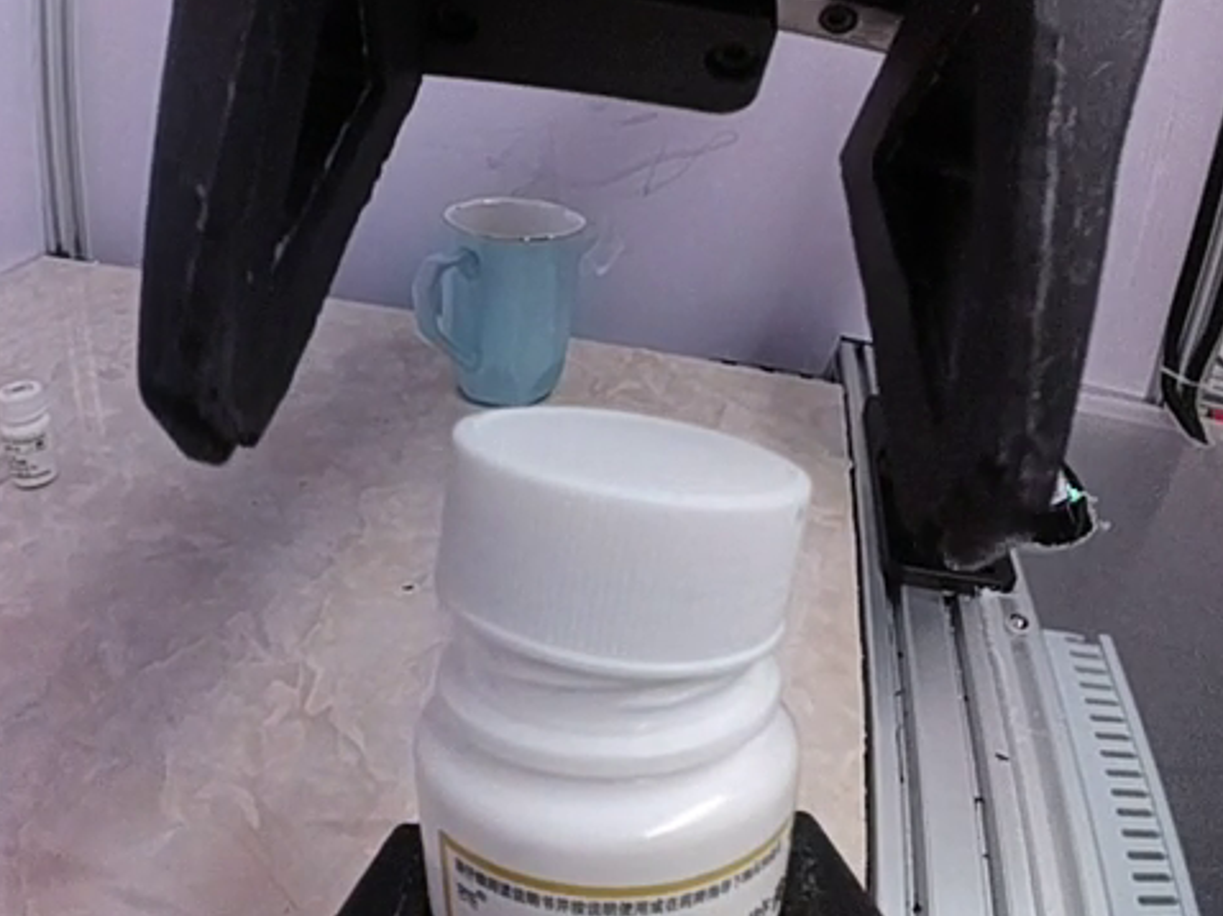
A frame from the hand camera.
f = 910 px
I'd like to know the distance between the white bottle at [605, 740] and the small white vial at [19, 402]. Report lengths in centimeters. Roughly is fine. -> 45cm
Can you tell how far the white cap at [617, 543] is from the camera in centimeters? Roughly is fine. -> 6cm
